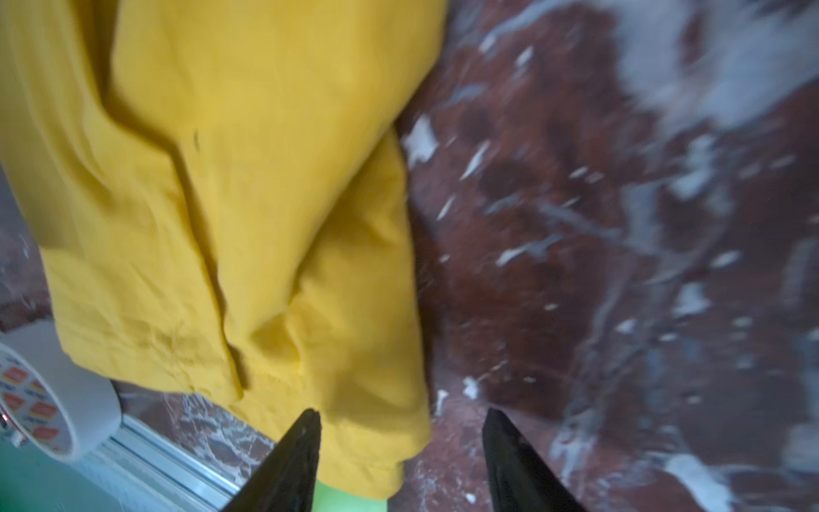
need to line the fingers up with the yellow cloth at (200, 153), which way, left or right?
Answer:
left
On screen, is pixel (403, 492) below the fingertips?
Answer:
yep
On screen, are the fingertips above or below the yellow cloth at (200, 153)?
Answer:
below
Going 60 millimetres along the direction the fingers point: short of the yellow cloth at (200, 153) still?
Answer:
nope
